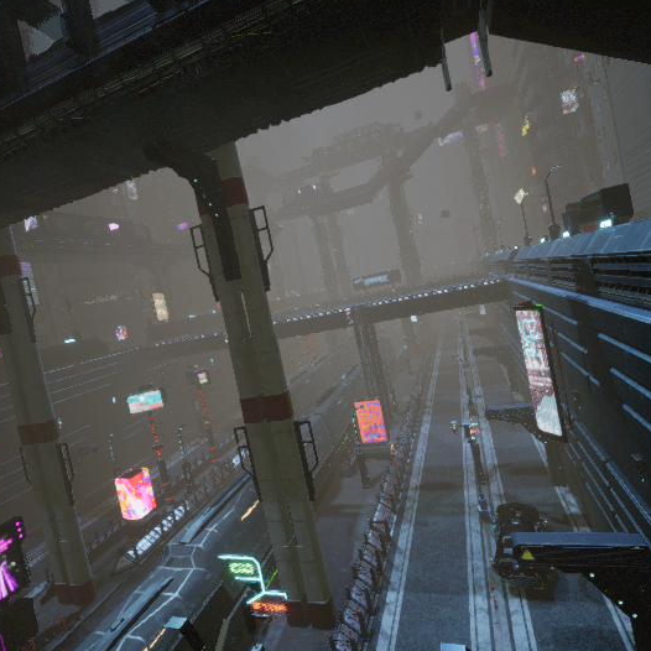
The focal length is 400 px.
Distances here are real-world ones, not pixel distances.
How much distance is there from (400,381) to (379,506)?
3029 cm

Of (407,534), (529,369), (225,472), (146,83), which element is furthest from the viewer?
(225,472)

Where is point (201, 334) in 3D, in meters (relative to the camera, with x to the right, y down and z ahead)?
(-13.11, 0.91, 41.60)

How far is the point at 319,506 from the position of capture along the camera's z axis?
2900cm

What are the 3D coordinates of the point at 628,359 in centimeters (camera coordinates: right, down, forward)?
(776, 85, 1034)

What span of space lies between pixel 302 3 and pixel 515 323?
31374 mm

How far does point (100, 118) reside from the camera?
433 inches

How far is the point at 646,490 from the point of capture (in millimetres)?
11693

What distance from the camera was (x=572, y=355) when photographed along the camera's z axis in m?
16.0

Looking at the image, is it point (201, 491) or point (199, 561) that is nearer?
point (199, 561)

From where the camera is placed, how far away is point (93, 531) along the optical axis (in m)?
30.1

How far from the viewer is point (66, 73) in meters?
10.1

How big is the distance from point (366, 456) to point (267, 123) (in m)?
26.0

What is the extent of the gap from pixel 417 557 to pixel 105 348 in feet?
120

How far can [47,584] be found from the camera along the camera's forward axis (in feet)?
78.6

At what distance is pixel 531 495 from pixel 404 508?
733 centimetres

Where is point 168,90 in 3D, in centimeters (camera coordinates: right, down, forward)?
(-430, -644, 1047)

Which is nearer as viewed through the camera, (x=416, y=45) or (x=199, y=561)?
(x=416, y=45)

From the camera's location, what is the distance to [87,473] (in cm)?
3793

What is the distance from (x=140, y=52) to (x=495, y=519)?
24.8 metres

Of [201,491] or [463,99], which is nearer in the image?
[201,491]

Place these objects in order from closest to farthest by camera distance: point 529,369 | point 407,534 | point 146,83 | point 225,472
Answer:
point 146,83 < point 407,534 < point 529,369 < point 225,472

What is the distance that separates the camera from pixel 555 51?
43.8 metres
